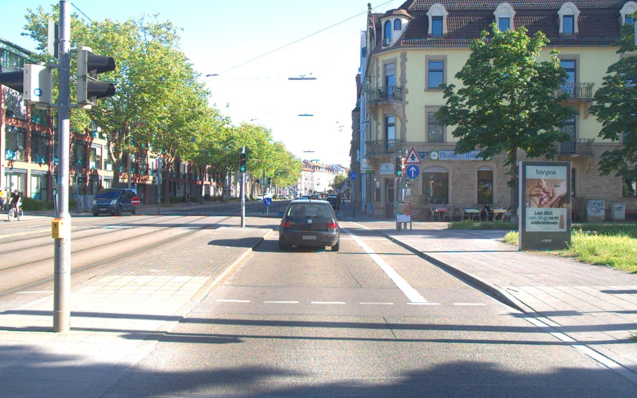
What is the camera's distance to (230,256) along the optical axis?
13.6m

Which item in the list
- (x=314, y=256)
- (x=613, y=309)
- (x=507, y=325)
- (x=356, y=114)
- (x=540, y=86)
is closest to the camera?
(x=507, y=325)

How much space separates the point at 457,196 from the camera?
3958 centimetres

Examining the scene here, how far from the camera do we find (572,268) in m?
12.0

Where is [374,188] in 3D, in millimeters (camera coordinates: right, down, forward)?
(4349, -758, 45074)

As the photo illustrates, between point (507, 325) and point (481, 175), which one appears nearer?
point (507, 325)

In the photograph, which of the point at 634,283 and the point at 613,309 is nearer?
the point at 613,309

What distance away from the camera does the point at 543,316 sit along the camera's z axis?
25.1ft

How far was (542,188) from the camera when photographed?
1567cm

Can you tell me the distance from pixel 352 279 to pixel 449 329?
13.1ft

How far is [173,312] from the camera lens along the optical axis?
7646mm

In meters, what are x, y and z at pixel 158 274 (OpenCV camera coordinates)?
(-2.86, 1.29, 10.46)

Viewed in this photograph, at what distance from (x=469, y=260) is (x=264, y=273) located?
17.1 feet

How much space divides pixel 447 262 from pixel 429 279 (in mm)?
2225

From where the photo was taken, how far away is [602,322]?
23.8ft

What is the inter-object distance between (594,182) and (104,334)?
38.7 m

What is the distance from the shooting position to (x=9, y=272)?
11734 mm

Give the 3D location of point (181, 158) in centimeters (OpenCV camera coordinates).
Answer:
(-1867, -529, 7918)

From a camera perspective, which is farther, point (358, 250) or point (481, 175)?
point (481, 175)

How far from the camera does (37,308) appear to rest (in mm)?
7678

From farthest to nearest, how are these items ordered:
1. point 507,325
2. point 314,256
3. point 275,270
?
point 314,256 → point 275,270 → point 507,325

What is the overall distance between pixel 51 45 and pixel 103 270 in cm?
652

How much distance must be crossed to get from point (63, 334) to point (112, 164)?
6468 centimetres
